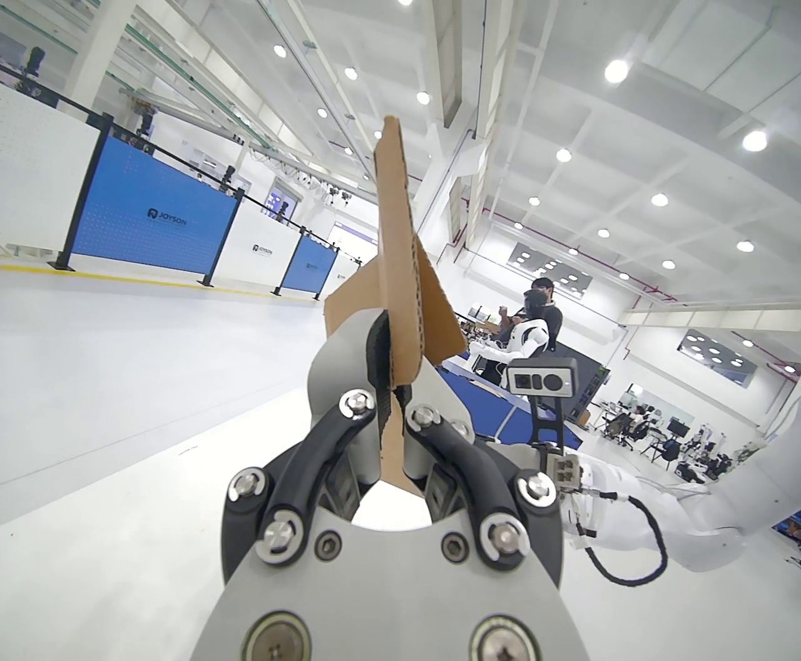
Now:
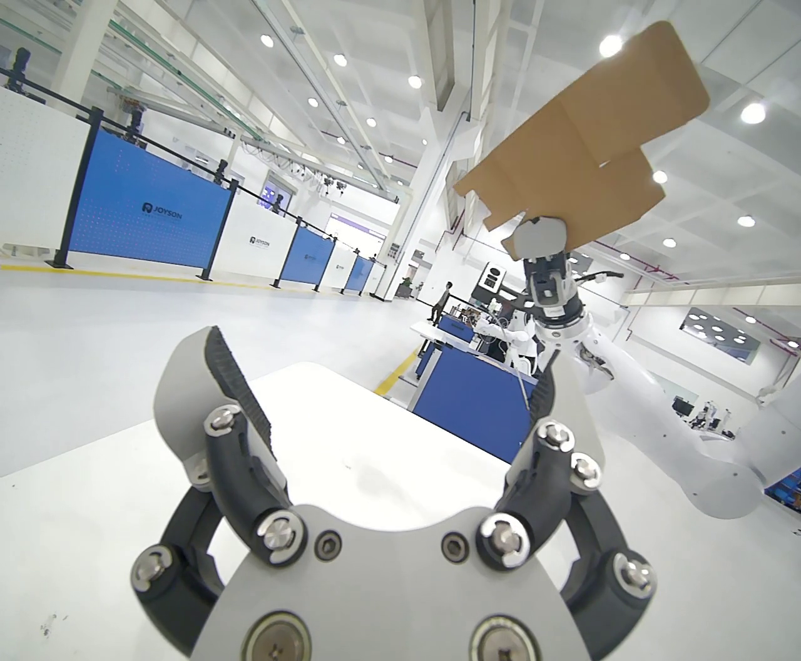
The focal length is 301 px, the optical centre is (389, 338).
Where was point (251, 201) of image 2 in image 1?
[255, 210]
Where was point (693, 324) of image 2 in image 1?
[691, 345]
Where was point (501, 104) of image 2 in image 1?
[507, 123]
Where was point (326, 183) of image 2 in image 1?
[332, 192]
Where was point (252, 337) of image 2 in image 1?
[250, 346]
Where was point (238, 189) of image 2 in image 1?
[243, 197]
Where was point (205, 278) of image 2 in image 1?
[206, 284]
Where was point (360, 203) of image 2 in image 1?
[364, 213]
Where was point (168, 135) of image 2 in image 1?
[177, 138]
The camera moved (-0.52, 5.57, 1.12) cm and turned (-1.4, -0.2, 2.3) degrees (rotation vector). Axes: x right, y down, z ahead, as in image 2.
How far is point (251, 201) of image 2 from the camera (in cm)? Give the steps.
Match in image 1: (255, 210)
Lens distortion: small
With the camera's turn undone = (255, 210) rotated by (1.4, 0.2, -2.3) degrees = (250, 207)
Shift in y = 207 - 201 = 6 px, too small to triangulate
Estimated depth ≈ 339.9 cm
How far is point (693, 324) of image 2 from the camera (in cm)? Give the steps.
Match in image 1: (691, 345)
Lens distortion: too large to triangulate
Estimated depth ≈ 588.8 cm
